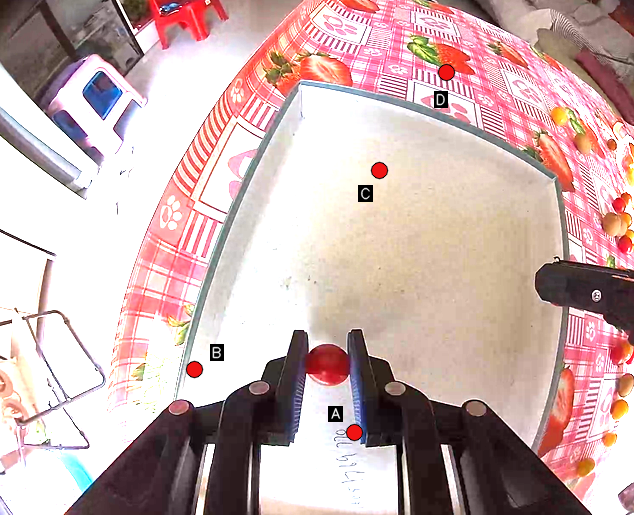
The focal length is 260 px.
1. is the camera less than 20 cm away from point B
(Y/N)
Y.
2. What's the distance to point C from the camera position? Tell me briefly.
About 16.6 cm from the camera.
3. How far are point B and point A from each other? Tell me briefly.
Around 9.2 cm.
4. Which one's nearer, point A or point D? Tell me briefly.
Should be point A.
